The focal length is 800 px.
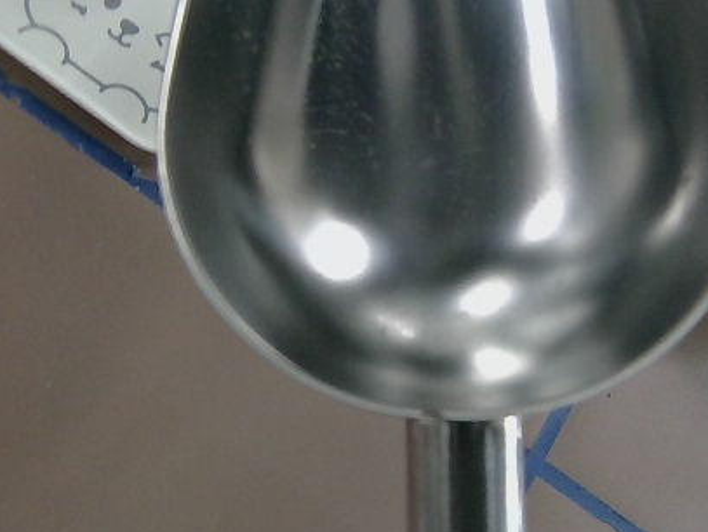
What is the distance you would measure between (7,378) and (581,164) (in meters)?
0.32

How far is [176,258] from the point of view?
16.33 inches

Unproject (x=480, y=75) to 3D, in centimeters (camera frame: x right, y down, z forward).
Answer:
(2.4, -3.6, 14.9)

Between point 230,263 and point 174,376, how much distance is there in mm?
276

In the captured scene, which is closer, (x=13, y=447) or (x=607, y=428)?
(x=13, y=447)

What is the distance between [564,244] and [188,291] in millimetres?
295

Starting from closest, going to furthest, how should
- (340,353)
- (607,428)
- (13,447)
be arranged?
(340,353) → (13,447) → (607,428)

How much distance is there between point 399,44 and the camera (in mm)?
151

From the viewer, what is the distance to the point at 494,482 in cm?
11.7

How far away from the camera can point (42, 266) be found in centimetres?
39.8

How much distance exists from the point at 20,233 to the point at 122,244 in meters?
0.05

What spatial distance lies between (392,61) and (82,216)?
0.958 feet

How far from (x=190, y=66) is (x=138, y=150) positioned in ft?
0.93

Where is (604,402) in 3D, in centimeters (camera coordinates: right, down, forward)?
(14.4, 7.8, 46.3)

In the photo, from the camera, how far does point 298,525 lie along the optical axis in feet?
1.35

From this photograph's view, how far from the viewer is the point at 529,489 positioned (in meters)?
0.45

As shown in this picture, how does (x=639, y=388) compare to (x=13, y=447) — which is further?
(x=639, y=388)

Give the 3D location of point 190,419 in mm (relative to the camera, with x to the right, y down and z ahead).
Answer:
(-80, 75, 406)

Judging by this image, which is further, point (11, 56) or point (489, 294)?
point (11, 56)

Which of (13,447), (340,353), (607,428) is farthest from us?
(607,428)

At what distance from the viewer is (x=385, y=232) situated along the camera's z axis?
0.15 meters

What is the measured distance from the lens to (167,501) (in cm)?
39.8

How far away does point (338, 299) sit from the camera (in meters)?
0.15
